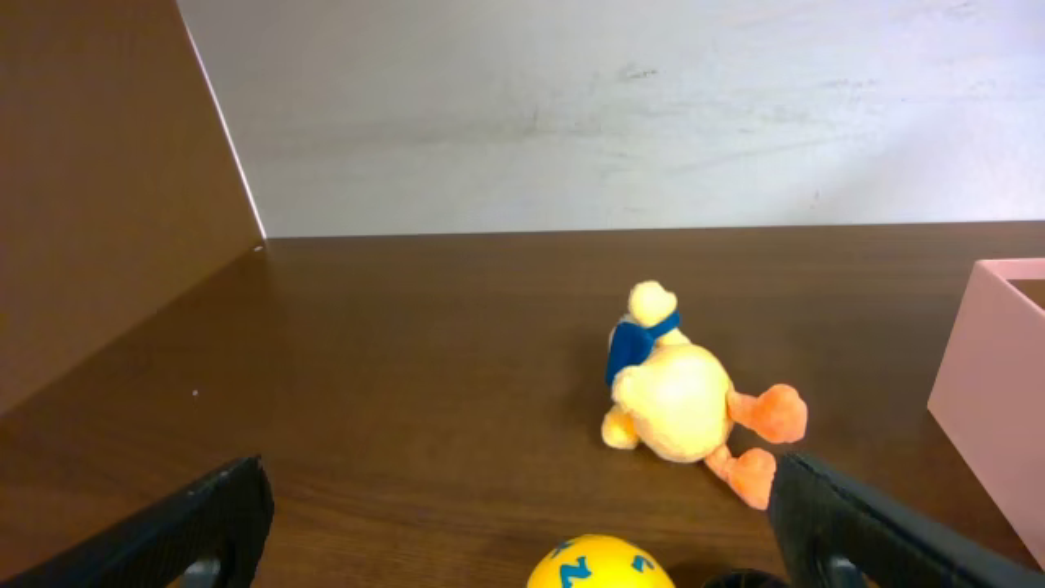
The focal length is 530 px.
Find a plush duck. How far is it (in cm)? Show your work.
Pixel: (676, 410)
Edges: (610, 353), (797, 439)
Apparent size = sqrt((797 - 610)**2 + (439 - 353)**2) = 206 px
True size ~ 12.0 cm
Distance from the camera = focal length * true size / apparent size = 530 * 12.0 / 206 = 30.9 cm
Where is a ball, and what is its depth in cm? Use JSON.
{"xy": [596, 562], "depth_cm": 19.9}
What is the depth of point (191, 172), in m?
0.634
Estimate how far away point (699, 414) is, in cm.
29.1
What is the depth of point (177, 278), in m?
0.614
